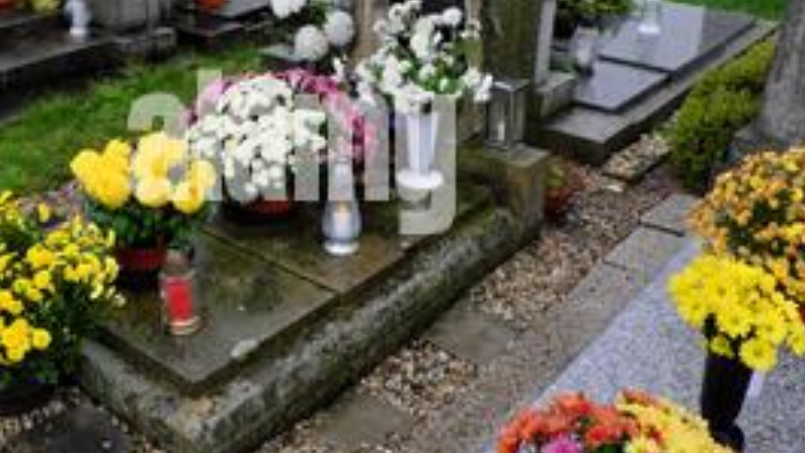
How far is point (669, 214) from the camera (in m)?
5.842
